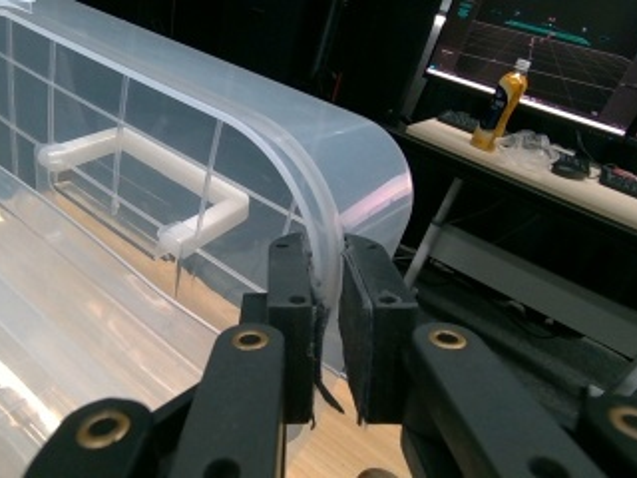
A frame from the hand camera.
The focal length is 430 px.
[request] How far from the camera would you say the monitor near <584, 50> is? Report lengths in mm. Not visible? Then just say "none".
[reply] 1261 mm
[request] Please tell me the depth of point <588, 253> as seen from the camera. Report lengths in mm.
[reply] 1668 mm
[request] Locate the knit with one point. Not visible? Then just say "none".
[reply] none
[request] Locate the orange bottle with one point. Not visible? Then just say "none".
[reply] <504, 106>
